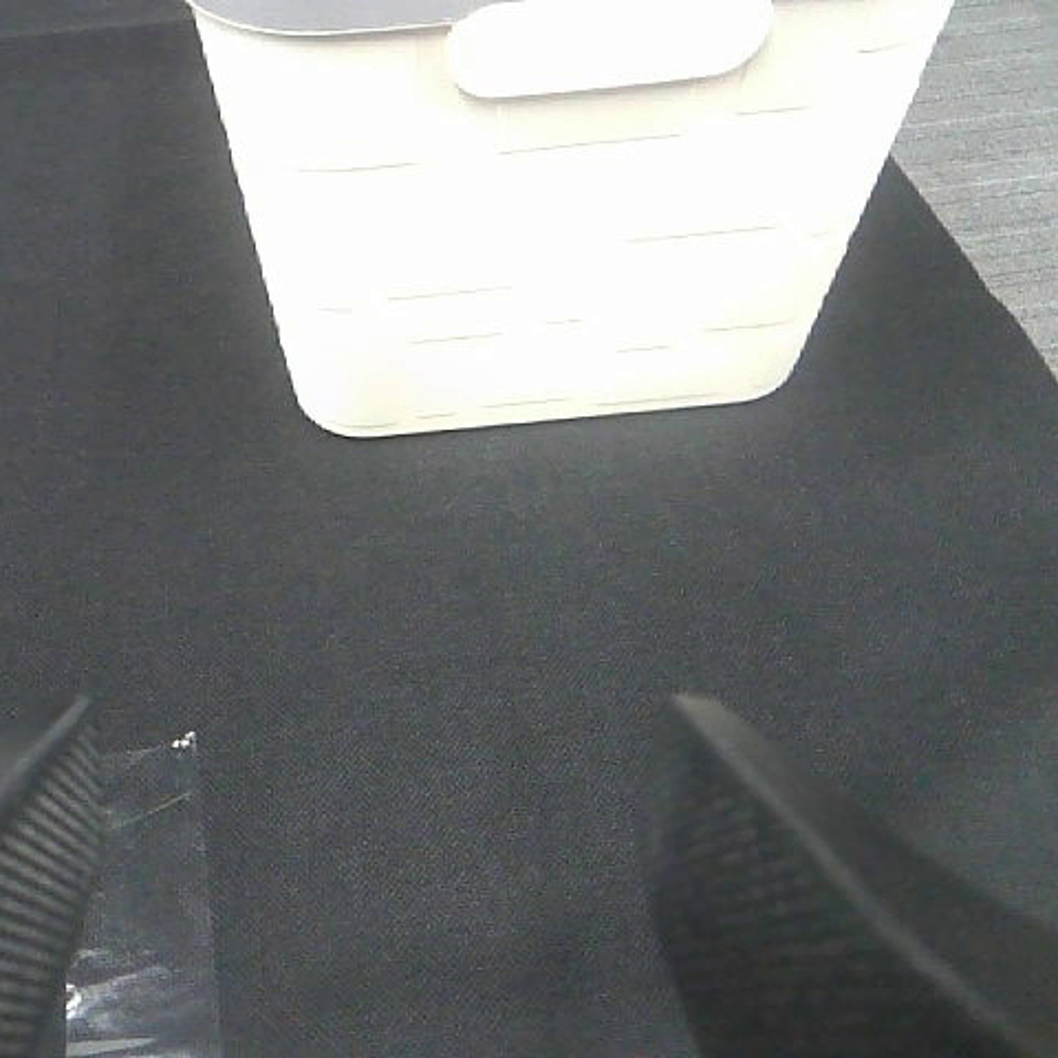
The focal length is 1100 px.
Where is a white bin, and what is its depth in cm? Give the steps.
Location: (571, 221)
Edge pixels: (247, 219), (858, 219)
Span in the image = 858 - 247 = 611 px
True span ≈ 21.0 cm
Depth = focal length · true span / span in the image = 1100 · 21.0 / 611 = 37.8 cm
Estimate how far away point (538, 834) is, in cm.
35.7
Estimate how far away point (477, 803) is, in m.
0.364
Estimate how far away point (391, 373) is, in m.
0.430
